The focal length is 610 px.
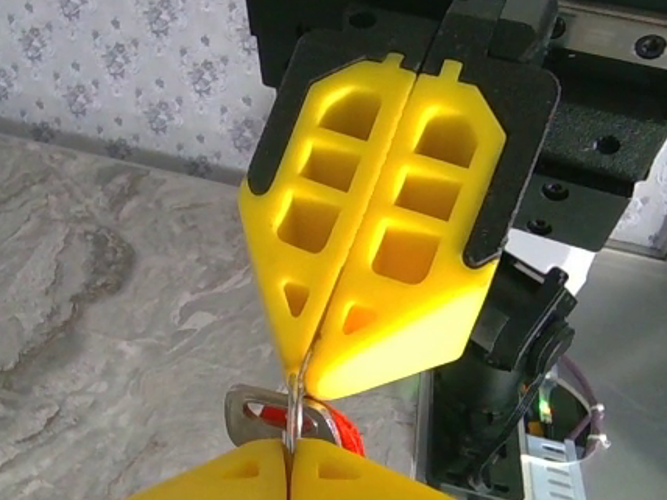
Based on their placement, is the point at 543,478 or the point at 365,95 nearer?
the point at 365,95

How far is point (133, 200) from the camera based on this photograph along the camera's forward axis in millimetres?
679

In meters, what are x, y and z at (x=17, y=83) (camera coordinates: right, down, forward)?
(-0.428, -0.227, 0.790)

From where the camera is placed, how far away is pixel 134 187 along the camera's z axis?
27.57 inches

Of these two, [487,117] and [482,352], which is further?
[482,352]

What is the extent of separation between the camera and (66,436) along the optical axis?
1.406ft

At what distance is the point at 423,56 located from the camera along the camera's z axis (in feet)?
0.400

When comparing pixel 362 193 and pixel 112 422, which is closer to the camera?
pixel 362 193

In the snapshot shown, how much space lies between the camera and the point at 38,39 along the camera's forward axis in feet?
2.462

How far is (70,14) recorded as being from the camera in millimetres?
727

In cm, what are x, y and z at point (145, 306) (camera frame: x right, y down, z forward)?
(-17.3, 5.2, 54.9)

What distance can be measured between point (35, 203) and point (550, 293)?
52.6 centimetres

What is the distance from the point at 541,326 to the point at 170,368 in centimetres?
28.8

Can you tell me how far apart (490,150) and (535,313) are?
328 mm

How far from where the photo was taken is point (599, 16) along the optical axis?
132mm

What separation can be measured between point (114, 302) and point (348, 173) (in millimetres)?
477

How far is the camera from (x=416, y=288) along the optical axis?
0.109m

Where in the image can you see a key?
[237, 422]
